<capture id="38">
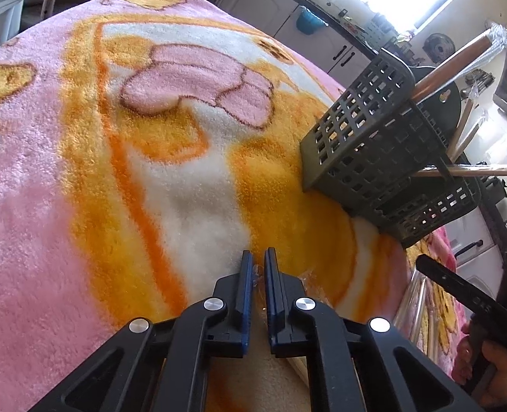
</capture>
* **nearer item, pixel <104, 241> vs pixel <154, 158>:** Pixel <104, 241>
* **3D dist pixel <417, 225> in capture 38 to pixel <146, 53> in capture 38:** 0.322 metres
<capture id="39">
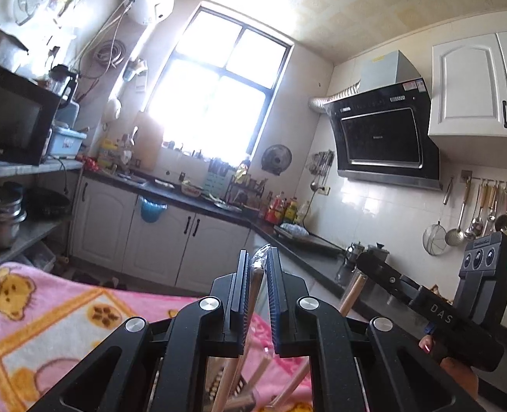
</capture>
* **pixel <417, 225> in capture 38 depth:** 0.215 metres
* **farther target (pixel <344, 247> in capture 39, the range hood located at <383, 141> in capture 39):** Pixel <344, 247> in capture 39
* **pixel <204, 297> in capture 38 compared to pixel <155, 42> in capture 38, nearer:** Pixel <204, 297> in capture 38
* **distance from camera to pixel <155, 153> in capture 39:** 1.894 metres
